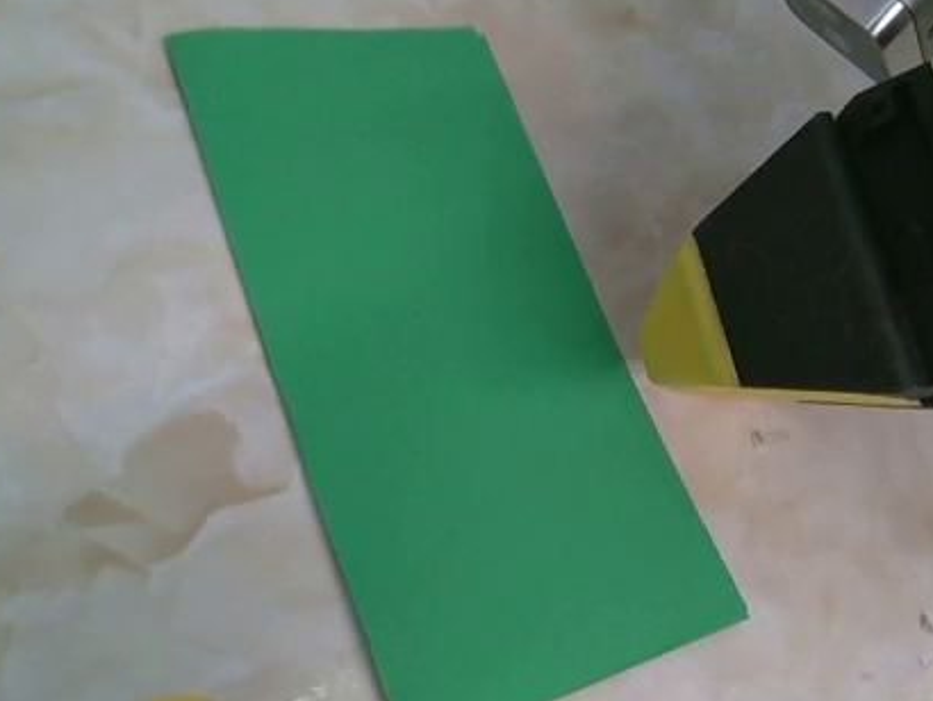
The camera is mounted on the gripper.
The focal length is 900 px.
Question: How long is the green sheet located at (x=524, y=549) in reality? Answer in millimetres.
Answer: 190 millimetres.

